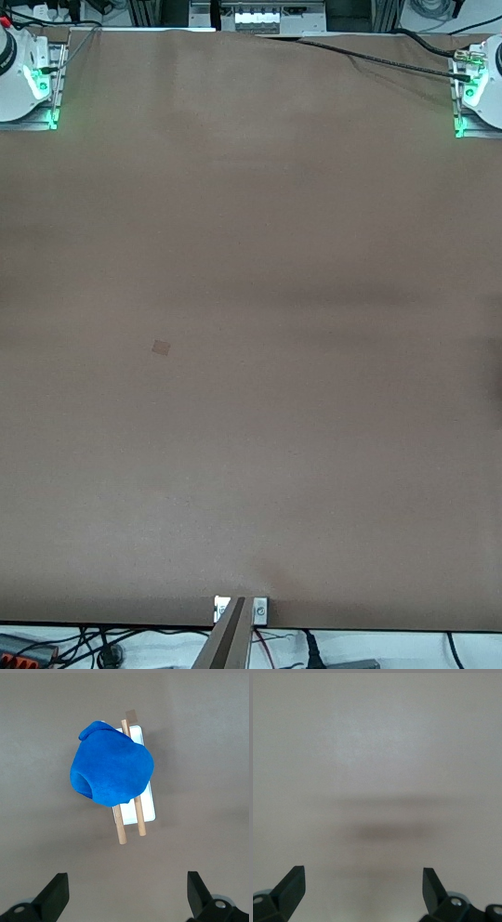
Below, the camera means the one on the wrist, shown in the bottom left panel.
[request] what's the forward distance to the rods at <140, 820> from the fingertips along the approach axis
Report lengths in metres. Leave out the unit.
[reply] 0.264
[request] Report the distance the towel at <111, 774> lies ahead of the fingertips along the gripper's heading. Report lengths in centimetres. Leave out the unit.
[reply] 18.0
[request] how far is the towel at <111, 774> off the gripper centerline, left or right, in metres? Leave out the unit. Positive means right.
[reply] -0.041
